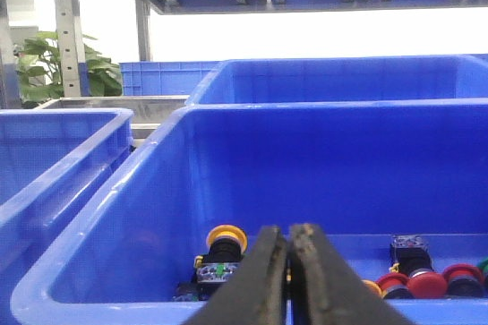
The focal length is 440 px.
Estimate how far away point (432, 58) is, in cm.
75.9
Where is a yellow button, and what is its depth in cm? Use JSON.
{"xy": [225, 238], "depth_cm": 40.7}
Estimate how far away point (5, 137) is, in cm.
48.2
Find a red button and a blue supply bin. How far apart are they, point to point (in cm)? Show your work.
Red button: pixel (426, 283), depth: about 40.1 cm
Blue supply bin: pixel (117, 254), depth: about 27.8 cm
Gap across the image: about 23.9 cm
Depth gap = 40.1 - 27.8 = 12.3 cm
Straight-line distance = sqrt(gap across the image^2 + depth gap^2) = sqrt(23.9^2 + 12.3^2) = 26.9 cm
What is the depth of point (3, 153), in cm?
48.9
